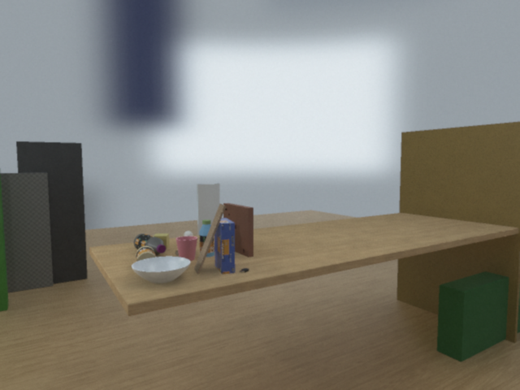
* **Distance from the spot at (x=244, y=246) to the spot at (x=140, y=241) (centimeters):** 39.0
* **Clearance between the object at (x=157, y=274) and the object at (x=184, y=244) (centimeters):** 10.8
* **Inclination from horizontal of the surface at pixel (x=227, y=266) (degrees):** 90
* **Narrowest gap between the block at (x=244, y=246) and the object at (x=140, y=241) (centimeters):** 23.6
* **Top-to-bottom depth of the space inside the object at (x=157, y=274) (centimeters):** 4.2
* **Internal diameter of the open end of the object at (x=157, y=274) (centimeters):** 15.8
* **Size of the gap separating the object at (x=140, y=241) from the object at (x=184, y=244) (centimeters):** 5.2
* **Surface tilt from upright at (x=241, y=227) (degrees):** 0
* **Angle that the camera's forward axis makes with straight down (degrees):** 85
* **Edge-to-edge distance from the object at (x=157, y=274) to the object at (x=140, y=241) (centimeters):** 15.8
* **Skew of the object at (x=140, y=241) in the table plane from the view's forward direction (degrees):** 42
